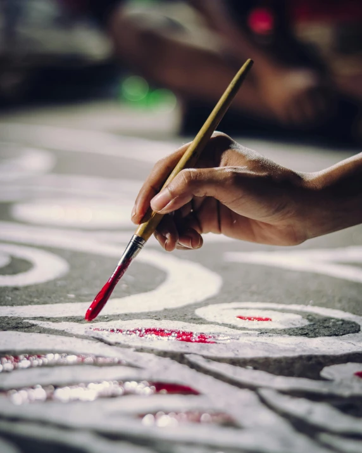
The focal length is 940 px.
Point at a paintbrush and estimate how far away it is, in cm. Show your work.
Position in the image: (154, 215)
Endpoints: (87, 320), (250, 59)
Size in pixels = √((250 - 87)² + (320 - 59)²) = 308 px
Physical size ≈ 19.5 cm
Distance = focal length × physical size / size in pixels = 940 × 19.5 / 308 = 59.5 cm
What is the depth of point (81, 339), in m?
0.58
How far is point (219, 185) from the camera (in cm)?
57.4
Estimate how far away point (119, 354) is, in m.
0.56
